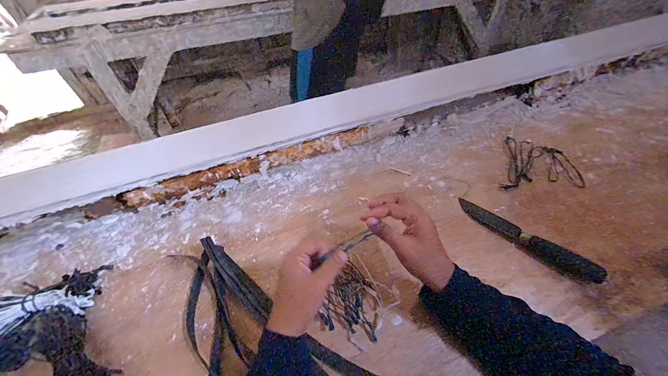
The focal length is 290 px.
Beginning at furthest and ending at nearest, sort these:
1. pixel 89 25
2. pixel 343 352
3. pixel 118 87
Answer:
pixel 118 87, pixel 89 25, pixel 343 352

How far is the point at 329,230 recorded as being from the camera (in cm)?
48.7

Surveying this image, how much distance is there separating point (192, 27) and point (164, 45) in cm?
12.7

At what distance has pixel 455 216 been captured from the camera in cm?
49.7

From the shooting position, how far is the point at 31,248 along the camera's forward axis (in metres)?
0.483

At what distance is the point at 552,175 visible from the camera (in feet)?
1.792

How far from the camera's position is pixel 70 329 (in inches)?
14.86

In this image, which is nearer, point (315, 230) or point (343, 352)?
point (343, 352)

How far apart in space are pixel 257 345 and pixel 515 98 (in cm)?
74.7

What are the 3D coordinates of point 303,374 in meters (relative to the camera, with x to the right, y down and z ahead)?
(-0.037, 0.225, 0.353)

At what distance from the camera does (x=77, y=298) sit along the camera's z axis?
396mm

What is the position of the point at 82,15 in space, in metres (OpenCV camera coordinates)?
(-0.902, -0.619, 1.051)

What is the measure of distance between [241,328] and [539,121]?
0.726m

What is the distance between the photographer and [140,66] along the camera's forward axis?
1.158 m

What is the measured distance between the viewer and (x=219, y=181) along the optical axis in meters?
0.568

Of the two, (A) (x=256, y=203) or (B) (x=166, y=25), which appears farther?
(B) (x=166, y=25)

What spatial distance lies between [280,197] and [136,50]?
1.025m

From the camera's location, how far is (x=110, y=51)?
108.9 cm

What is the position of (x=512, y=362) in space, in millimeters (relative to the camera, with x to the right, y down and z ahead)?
(212, 207, 347)

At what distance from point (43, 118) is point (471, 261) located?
259.9 cm

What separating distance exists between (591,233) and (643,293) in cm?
10.0

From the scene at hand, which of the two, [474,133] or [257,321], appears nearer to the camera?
[257,321]

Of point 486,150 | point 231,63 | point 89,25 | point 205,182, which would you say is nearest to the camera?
point 205,182
